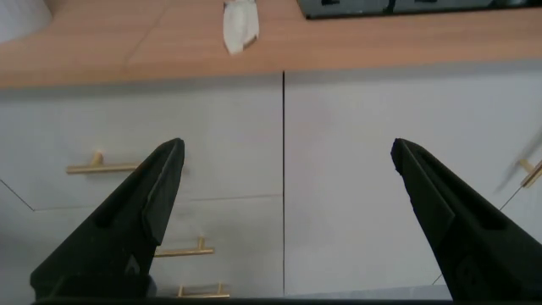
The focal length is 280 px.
camera distance difference the spot at (152,82) vs the spot at (435,192) = 19.1 cm
depth to the brass bar handle @ (110,167) = 36.1 cm
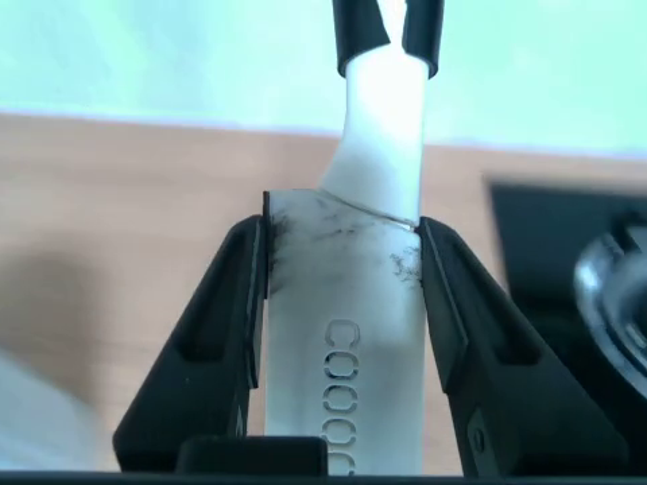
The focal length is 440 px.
camera distance difference the spot at (6,92) vs the white knife @ (344,256) = 42.4 cm
depth to the spot at (113,170) = 53.2 cm
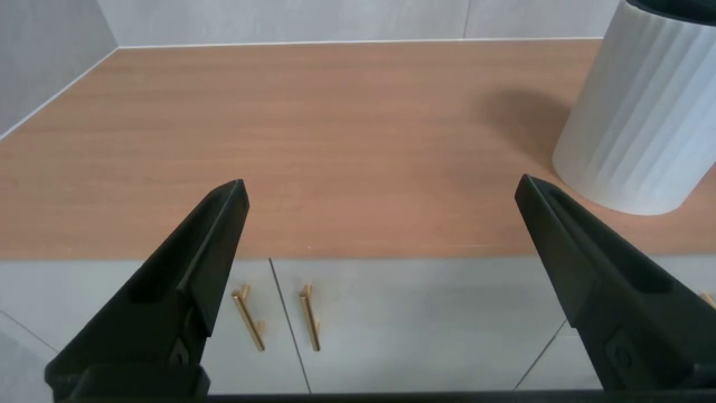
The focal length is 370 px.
camera distance difference the spot at (88,34) vs the spot at (234,331) = 20.6 cm
depth to the holder @ (642,112) = 32.9 cm
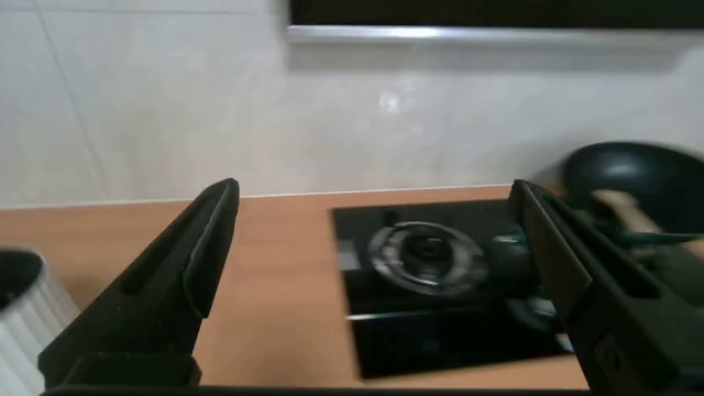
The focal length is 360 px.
camera distance difference the spot at (474,62) vs the stove @ (441,274) = 10.9 cm
depth to the spot at (493,18) = 62.5 cm
